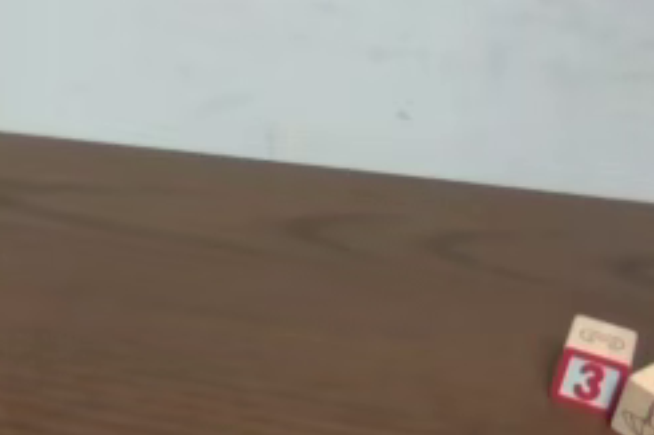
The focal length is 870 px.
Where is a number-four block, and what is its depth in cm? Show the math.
Position in the image: (593, 369)
Endpoints: (580, 407), (610, 324)
Size in pixels = √((610 - 580)² + (407 - 324)²) = 88 px
Physical size ≈ 4.0 cm
Distance = focal length · physical size / size in pixels = 870 · 4.0 / 88 = 39.5 cm
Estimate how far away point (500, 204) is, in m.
0.583
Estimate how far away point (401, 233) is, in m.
0.539
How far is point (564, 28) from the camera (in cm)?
54.8
